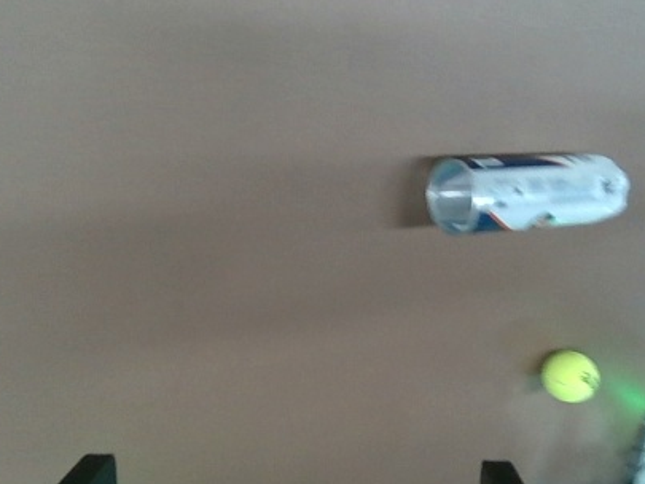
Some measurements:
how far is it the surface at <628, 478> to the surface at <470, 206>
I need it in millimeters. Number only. 787
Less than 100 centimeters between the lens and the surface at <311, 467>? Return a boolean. True
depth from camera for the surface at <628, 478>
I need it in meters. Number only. 1.073
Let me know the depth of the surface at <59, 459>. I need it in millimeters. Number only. 581
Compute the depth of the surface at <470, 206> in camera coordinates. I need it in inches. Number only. 22.9
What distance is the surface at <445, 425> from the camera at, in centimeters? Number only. 79.6
